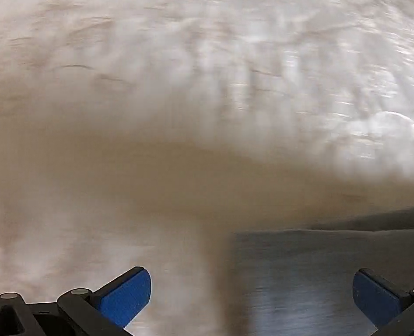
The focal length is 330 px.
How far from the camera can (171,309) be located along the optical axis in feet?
0.616

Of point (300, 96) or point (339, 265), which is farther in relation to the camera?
point (300, 96)

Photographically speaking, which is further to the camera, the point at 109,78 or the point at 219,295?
the point at 109,78

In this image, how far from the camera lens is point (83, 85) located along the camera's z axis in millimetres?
277

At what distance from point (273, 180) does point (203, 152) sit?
0.057 m

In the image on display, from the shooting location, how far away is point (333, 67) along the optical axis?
0.330 m

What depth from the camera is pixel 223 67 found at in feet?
1.006

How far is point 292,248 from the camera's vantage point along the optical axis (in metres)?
0.212

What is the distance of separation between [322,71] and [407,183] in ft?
0.475

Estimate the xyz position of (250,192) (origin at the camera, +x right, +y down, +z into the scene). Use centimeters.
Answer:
(3.2, 1.8, 24.0)

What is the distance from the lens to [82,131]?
0.828 ft

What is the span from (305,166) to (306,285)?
100 mm

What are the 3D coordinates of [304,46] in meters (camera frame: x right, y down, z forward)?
(0.105, -0.139, 0.343)

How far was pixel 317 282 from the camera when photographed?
0.653 ft

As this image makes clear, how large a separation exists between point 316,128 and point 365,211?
0.086m

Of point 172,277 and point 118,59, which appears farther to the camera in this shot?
point 118,59

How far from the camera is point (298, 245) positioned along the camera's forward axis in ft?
0.697
